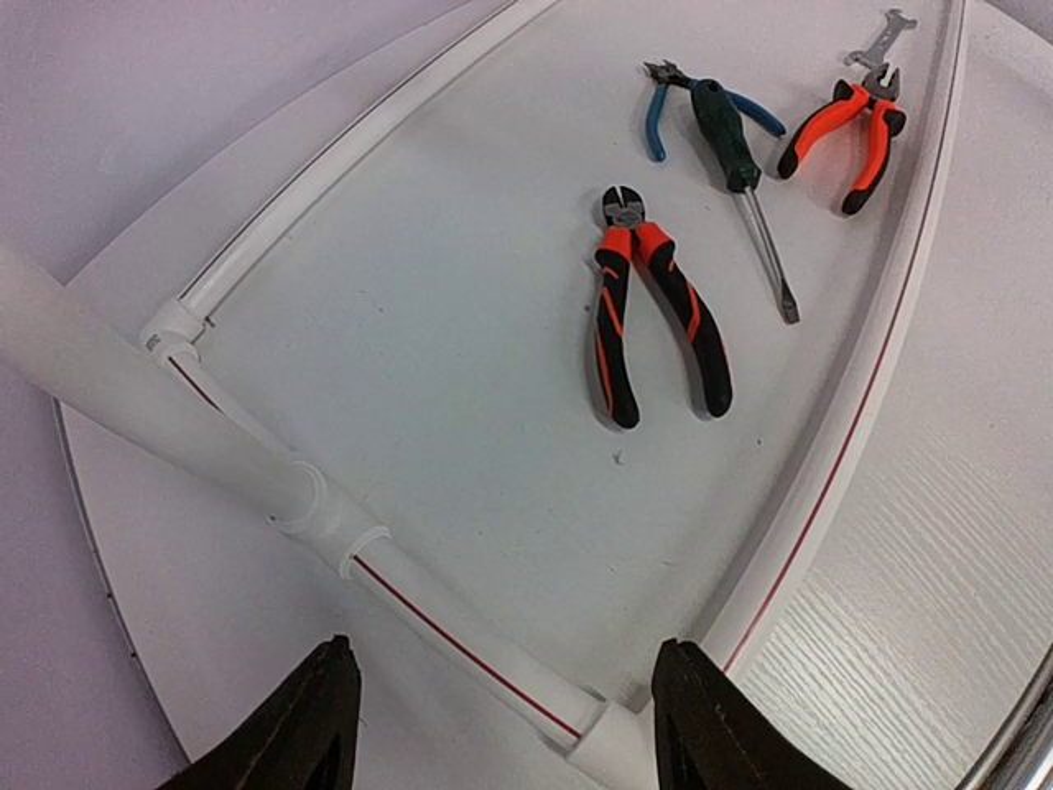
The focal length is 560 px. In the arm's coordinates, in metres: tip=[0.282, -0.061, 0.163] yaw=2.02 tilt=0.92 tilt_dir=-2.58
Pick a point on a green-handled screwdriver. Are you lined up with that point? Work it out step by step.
Green-handled screwdriver: at (718, 119)
Spot straight below the gripper: (565, 662)
Gap right in the picture ≈ 0.123 m
Gap up in the picture ≈ 0.322 m
Picture right, in the arm's axes = (cos(yaw), sin(yaw)) = (cos(2.02), sin(2.02)) = (-0.434, 0.901)
Picture up, in the arm's axes = (-sin(yaw), cos(yaw)) = (-0.901, -0.434)
Move = gap right × picture right + gap up × picture up = 0.123 × (-0.434, 0.901) + 0.322 × (-0.901, -0.434) = (-0.344, -0.029) m
Target = tip + move = (0.282, -0.061) + (-0.344, -0.029) = (-0.062, -0.090) m
Distance to move = √((-0.344)² + (-0.029)²) = 0.345 m
Lined up (within 0.02 m)? 0.345 ≥ 0.02, so no
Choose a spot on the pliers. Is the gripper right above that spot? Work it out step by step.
Pliers: at (622, 206)
Spot straight below the gripper: (565, 662)
Gap right in the picture ≈ 0.047 m
Gap up in the picture ≈ 0.252 m
Picture right, in the arm's axes = (cos(yaw), sin(yaw)) = (cos(2.02), sin(2.02)) = (-0.434, 0.901)
Picture up, in the arm's axes = (-sin(yaw), cos(yaw)) = (-0.901, -0.434)
Move = gap right × picture right + gap up × picture up = 0.047 × (-0.434, 0.901) + 0.252 × (-0.901, -0.434) = (-0.247, -0.067) m
Target = tip + move = (0.282, -0.061) + (-0.247, -0.067) = (0.035, -0.128) m
Distance to move = √((-0.247)² + (-0.067)²) = 0.256 m
Lined up (within 0.02 m)? 0.256 ≥ 0.02, so no
